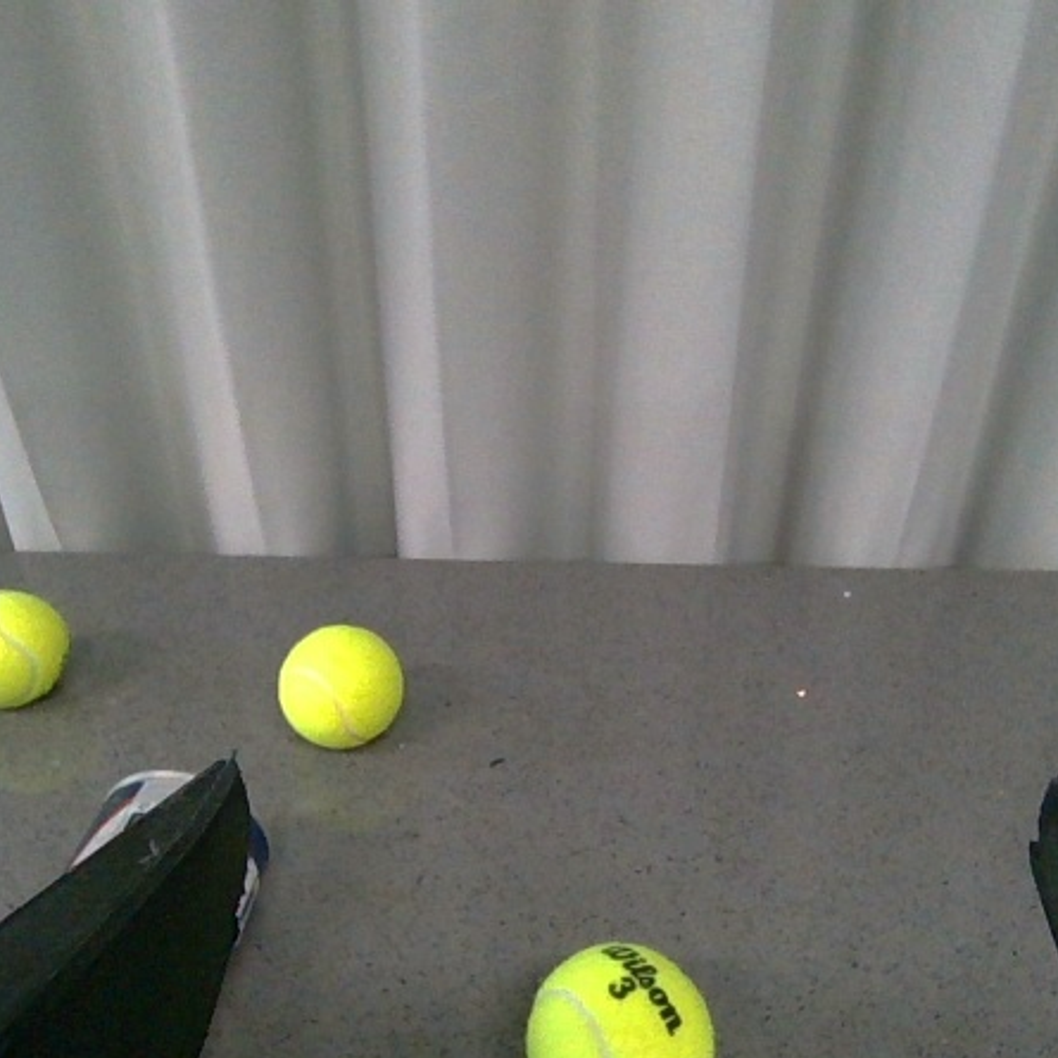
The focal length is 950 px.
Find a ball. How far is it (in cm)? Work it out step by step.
Location: (619, 1033)
Edges: (526, 1042), (714, 1042)
Size in the image = 714 - 526 = 188 px
Physical size ≈ 6.5 cm
Distance from the camera = focal length · physical size / size in the image = 950 · 6.5 / 188 = 32.8 cm
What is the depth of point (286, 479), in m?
0.689
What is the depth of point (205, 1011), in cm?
9.2
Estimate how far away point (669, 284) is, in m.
0.615
